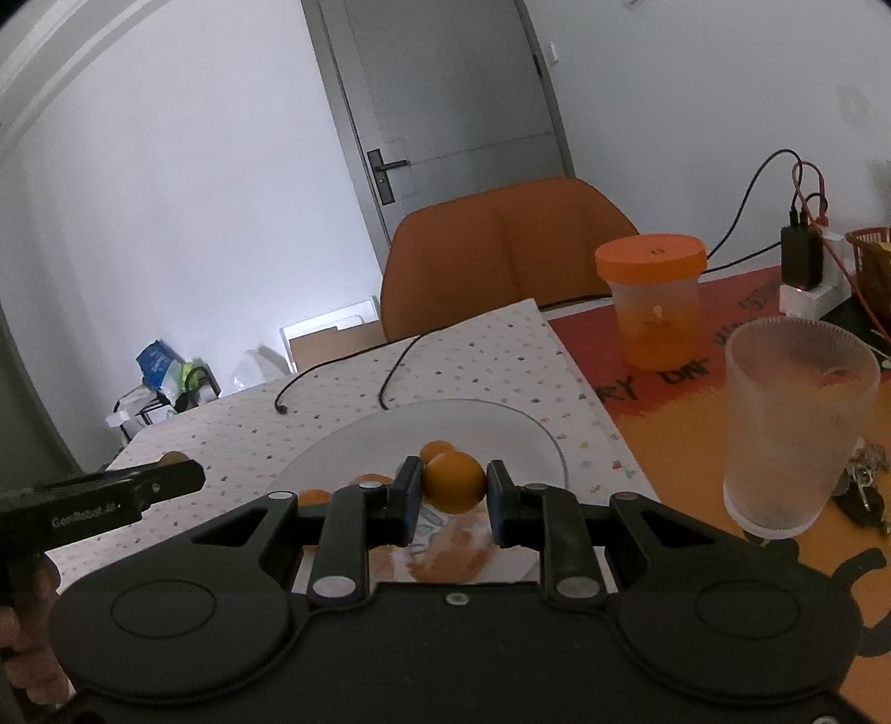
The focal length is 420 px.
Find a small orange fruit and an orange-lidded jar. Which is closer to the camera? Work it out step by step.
Small orange fruit: at (453, 476), depth ≈ 12.5 cm
Orange-lidded jar: at (651, 272), depth ≈ 29.7 cm
Depths: 12.5 < 29.7
Closer: small orange fruit
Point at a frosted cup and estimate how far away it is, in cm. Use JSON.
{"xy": [802, 380], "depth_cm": 17.2}
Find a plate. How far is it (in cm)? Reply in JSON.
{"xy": [490, 431], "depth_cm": 28.7}
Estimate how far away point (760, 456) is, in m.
0.151
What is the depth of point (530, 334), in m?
0.476
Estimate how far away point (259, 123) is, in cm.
136.9
